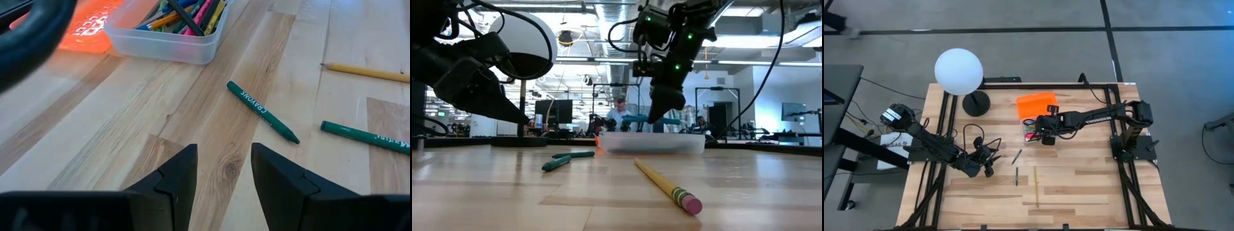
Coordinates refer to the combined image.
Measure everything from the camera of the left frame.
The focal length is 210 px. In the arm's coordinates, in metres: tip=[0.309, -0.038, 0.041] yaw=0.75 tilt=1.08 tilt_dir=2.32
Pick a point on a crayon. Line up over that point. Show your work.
Crayon: at (263, 112)
Spot straight below the gripper: (221, 192)
Error right in the picture ≈ 0.040 m
Error up in the picture ≈ 0.069 m
Picture right, in the arm's axes = (cos(yaw), sin(yaw)) = (cos(0.75), sin(0.75)) = (0.732, 0.682)
Picture up, in the arm's axes = (-sin(yaw), cos(yaw)) = (-0.682, 0.732)
Move = error right × picture right + error up × picture up = 0.040 × (0.732, 0.682) + 0.069 × (-0.682, 0.732) = (-0.018, 0.078) m
Goal = tip + move = (0.309, -0.038) + (-0.018, 0.078) = (0.291, 0.040) m
Length of the move = √((-0.018)² + 0.078²) = 0.080 m
Lined up before moving (within 0.02 m)? 0.080 ≥ 0.02, so no
